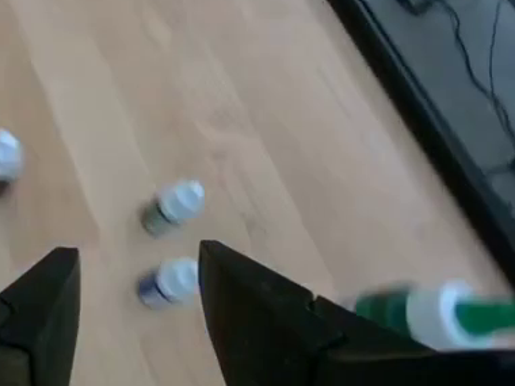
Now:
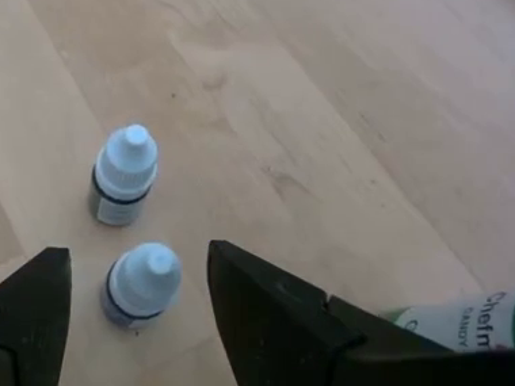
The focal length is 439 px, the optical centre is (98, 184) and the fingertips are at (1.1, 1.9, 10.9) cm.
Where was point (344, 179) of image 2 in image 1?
[284, 228]
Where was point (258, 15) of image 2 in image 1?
[245, 112]
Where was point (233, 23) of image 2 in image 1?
[232, 116]
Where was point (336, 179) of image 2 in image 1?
[280, 227]
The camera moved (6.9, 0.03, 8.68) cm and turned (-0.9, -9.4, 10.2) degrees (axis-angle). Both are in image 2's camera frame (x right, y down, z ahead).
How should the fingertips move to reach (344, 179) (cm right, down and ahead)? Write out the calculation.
Match in image 1: (284, 228)
Lens distortion: small
Corrected for the turn = (284, 228) rotated by (0.9, 9.4, -10.2) degrees = (380, 181)
Parallax in x = 380 − 344 = 36 px
Pixels from centre = 380 − 98 = 282 px
Depth = (focal length × move right − pixels from centre × move ahead) ÷ parallax = (439 × 6.9 − 282 × 8.68) ÷ 36 = (3029.1 − 2447.76) ÷ 36 = 581.34 ÷ 36 = 16.1 cm
Right of the camera = (x − centre x) × depth ÷ focal length = (344 − 98) × 16.1 ÷ 439 = 9.0 cm
Down from the camera = (y − centre y) × depth ÷ focal length = (179 − 184) × 16.1 ÷ 439 = -0.2 cm
Offset = (right, down, depth) − fingertips = (9.0, -0.2, 16.1) − (1.1, 1.9, 10.9) = (7.9, -2.1, 5.2) cm
Would closing now pinch that exact spot? no
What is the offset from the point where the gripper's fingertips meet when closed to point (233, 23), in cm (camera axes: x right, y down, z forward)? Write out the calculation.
Match in image 1: (232, 116)
Lens distortion: small
Corrected for the turn = (232, 116) rotated by (0.9, 9.4, -10.2) degrees = (300, 73)
Parallax in x = 300 − 233 = 67 px
Pixels from centre = 300 − 98 = 202 px
Depth = (focal length × move right − pixels from centre × move ahead) ÷ parallax = (439 × 6.9 − 202 × 8.68) ÷ 67 = (3029.1 − 1753.36) ÷ 67 = 1275.74 ÷ 67 = 19.0 cm
Right of the camera = (x − centre x) × depth ÷ focal length = (233 − 98) × 19.0 ÷ 439 = 5.8 cm
Down from the camera = (y − centre y) × depth ÷ focal length = (23 − 184) × 19.0 ÷ 439 = -7.0 cm
Offset = (right, down, depth) − fingertips = (5.8, -7.0, 19.0) − (1.1, 1.9, 10.9) = (4.7, -8.9, 8.1) cm
Would closing now pinch that exact spot? no
